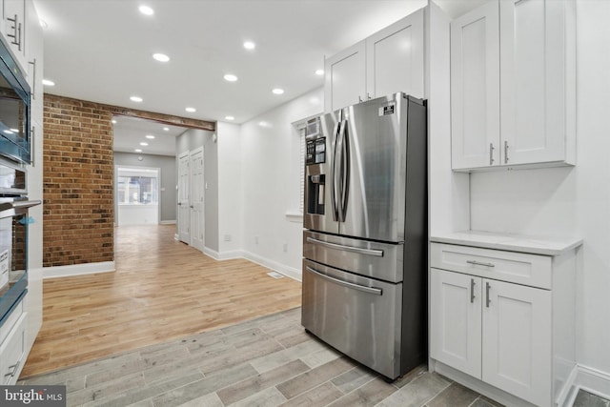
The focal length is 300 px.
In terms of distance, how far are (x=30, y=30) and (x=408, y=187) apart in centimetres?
273

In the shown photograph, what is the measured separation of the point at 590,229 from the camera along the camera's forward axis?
5.90ft

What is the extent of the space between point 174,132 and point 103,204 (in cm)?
310

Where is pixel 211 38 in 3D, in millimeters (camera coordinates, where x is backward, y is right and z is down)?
(-2686, -852, -1497)

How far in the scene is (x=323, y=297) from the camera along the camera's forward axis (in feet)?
7.58

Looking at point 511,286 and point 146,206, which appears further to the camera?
point 146,206

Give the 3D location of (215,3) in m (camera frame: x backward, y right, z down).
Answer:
(-2.21, -0.67, -1.50)

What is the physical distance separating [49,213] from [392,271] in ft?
15.6

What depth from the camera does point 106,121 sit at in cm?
459

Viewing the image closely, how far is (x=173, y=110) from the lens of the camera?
16.0ft

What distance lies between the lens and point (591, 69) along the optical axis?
5.90 ft

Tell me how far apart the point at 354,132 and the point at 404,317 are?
1274 millimetres

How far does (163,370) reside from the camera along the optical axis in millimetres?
1975

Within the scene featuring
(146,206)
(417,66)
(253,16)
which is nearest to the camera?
(417,66)

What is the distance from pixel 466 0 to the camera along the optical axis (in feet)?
7.04

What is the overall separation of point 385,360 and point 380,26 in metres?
2.59

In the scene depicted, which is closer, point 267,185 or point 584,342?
point 584,342

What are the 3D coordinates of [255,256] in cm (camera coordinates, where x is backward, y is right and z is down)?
(-518, -86, 94)

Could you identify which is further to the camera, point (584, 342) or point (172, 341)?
point (172, 341)

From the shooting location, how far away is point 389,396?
1.73 meters

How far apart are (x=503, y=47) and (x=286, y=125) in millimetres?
2985

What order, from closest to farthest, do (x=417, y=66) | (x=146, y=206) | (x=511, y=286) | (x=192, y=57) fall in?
(x=511, y=286) → (x=417, y=66) → (x=192, y=57) → (x=146, y=206)

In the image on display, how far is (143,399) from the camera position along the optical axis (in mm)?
1683
